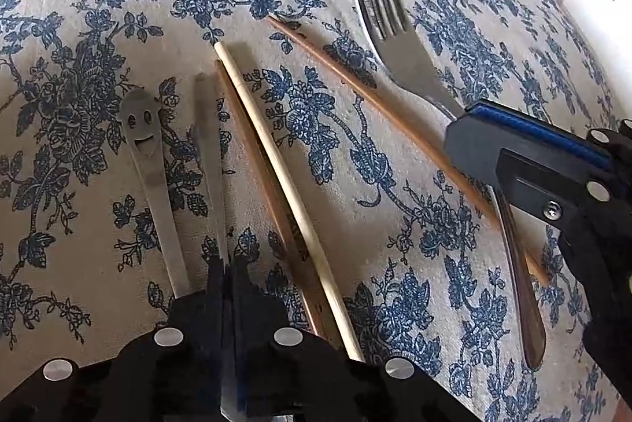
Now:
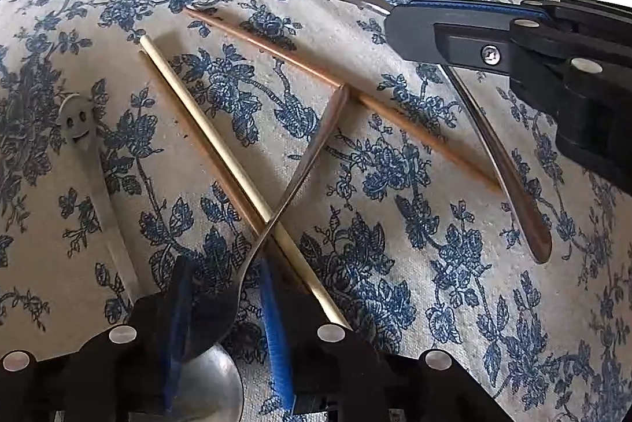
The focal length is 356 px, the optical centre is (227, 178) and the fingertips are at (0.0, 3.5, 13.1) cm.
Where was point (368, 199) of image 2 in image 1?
[422, 256]
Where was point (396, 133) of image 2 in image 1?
[455, 193]
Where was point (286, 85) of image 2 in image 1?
[364, 125]
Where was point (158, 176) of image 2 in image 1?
[227, 200]
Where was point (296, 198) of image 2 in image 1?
[358, 246]
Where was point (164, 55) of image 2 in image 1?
[238, 66]
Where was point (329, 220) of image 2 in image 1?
[385, 272]
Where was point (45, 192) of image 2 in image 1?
[97, 194]
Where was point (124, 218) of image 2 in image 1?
[186, 239]
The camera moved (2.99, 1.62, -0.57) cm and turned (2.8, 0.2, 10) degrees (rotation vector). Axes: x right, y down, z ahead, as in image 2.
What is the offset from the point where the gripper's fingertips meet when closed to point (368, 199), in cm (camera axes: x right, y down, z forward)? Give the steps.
In image 1: (422, 256)
Lens distortion: too large to triangulate
Estimated depth ≈ 13.8 cm
Right of the camera ≈ 5.8 cm
Down from the camera ≈ 0.8 cm
Offset = (right, down, depth) − fingertips = (5.8, 0.8, 13.8) − (0.0, 3.5, 13.1) = (5.8, -2.7, 0.7) cm
If I closed now, would that point be between the fingertips? no
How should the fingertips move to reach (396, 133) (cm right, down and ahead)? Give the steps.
In image 1: (455, 193)
Lens distortion: too large to triangulate
Estimated depth ≈ 15.0 cm
Right of the camera ≈ 7.8 cm
Down from the camera ≈ -2.1 cm
Offset = (right, down, depth) − fingertips = (7.8, -2.1, 15.0) − (0.0, 3.5, 13.1) = (7.8, -5.6, 1.9) cm
If I closed now, would that point be between the fingertips? no
